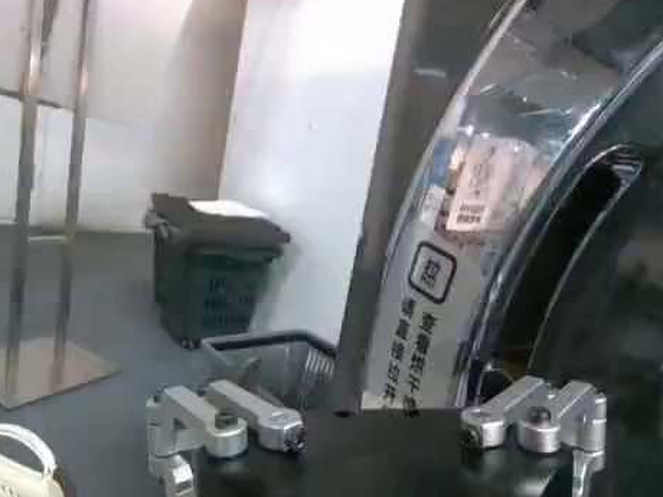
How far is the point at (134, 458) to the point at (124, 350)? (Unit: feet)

1.9 feet

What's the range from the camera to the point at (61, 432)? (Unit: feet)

3.4 feet

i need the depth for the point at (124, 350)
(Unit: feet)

4.9 feet

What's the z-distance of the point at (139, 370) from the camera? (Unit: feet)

4.6 feet

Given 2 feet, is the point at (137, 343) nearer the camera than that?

no

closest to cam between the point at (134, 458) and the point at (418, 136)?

the point at (418, 136)

